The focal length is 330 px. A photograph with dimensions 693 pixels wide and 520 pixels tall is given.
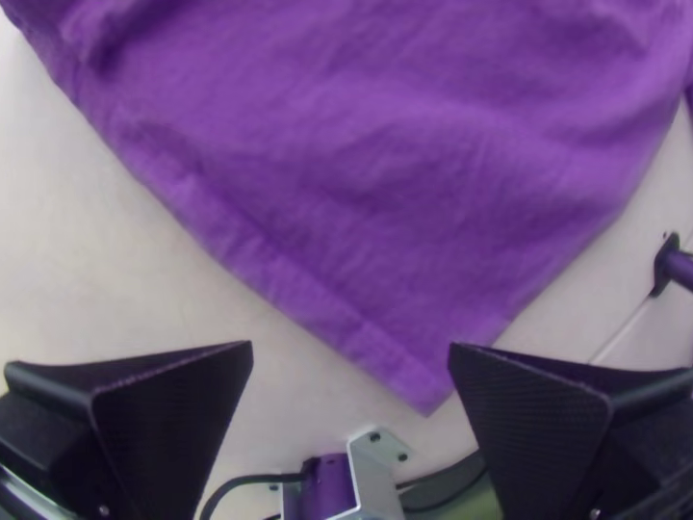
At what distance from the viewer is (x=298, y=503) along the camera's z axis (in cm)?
18.7

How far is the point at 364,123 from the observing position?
0.125 meters

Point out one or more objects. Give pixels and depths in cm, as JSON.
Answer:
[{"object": "shirt", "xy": [411, 371], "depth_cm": 17.4}]

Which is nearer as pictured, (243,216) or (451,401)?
(243,216)

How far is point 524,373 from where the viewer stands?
6.5cm

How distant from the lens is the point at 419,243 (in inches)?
5.96

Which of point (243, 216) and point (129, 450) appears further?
point (243, 216)

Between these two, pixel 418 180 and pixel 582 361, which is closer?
pixel 418 180

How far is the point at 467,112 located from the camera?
132mm

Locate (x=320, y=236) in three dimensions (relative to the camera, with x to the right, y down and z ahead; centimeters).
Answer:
(-1.1, -1.0, 14.1)

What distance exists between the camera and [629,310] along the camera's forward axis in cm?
21.4

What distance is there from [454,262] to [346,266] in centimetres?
5.5

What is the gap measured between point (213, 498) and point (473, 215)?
30.1 cm

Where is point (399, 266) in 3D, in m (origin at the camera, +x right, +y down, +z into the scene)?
(0.025, 0.003, 0.154)

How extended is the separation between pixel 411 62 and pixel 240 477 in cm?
29.6

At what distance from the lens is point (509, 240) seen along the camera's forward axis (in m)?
0.159

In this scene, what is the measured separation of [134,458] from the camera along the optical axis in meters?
0.045

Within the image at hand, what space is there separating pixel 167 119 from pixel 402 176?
10.1cm
